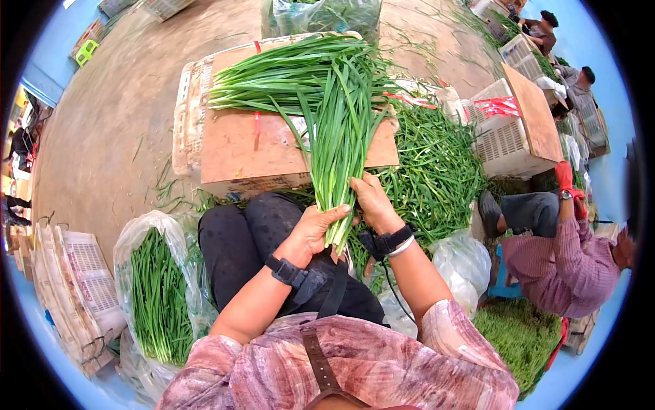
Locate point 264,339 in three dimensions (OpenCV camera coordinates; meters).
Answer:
(-0.079, 0.199, 0.228)

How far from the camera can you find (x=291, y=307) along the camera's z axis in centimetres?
32.9

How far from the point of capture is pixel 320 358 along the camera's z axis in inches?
7.43

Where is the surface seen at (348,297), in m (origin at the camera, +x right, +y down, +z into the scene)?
(0.053, 0.213, 0.387)

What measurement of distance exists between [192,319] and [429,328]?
515 millimetres

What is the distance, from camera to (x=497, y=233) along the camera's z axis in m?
0.79

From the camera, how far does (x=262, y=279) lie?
0.985ft

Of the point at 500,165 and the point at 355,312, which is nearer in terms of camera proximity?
the point at 355,312

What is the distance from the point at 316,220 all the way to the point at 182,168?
1.128 ft

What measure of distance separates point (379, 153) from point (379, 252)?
21.1 centimetres

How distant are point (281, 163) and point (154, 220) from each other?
0.43m

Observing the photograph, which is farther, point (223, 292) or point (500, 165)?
point (500, 165)

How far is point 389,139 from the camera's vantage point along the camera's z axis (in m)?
0.45

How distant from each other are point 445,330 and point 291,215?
34.2 cm

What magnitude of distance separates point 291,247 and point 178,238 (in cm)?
36.6

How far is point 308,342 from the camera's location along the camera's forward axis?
221 mm

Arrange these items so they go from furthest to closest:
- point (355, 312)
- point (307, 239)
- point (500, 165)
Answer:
point (500, 165)
point (355, 312)
point (307, 239)

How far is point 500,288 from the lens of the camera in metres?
0.75

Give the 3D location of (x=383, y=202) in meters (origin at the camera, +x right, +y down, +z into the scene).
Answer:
(0.099, 0.016, 0.330)

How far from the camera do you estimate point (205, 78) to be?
1.498 ft

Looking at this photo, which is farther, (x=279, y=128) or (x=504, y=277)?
(x=504, y=277)

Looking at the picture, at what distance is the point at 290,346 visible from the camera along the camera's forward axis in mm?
209

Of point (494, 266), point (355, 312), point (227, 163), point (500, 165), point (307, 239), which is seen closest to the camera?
point (307, 239)
